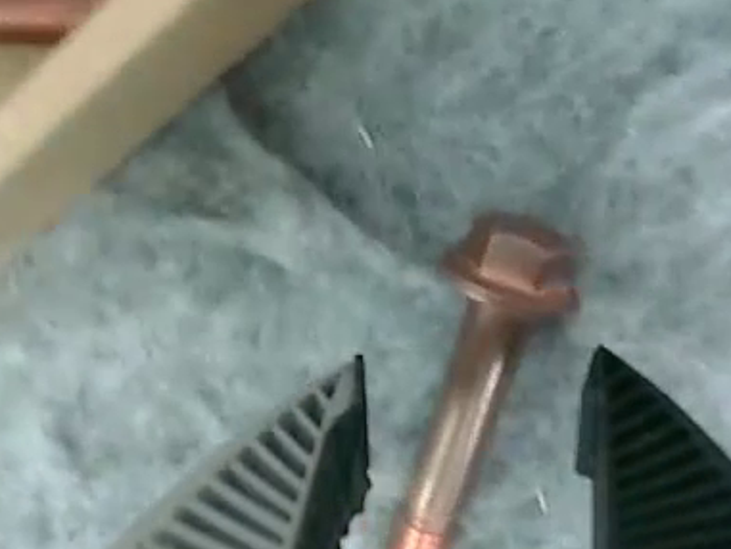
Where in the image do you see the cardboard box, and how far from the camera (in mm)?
(77, 114), 103 mm

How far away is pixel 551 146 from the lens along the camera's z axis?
0.412 ft

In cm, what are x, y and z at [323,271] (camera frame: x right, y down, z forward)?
(-0.7, 0.0, 13.7)

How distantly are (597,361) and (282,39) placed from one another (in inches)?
2.62

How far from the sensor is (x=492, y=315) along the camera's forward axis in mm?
126

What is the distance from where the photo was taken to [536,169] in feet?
0.416

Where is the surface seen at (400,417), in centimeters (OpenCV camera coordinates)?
(0.6, 2.3, 13.9)

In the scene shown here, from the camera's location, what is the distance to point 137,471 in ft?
0.499

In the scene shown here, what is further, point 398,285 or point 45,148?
point 398,285

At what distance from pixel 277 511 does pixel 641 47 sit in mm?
79

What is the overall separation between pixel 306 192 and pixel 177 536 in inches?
2.29

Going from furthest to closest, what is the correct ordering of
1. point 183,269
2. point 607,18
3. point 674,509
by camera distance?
point 183,269 → point 607,18 → point 674,509

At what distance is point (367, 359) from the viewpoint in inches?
5.46

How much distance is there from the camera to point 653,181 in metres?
0.123

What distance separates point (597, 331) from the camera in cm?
12.9

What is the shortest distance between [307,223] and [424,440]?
0.126 ft

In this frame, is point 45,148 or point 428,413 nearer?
point 45,148

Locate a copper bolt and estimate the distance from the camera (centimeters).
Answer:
(469, 423), 13.0 centimeters

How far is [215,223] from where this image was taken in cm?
14.1
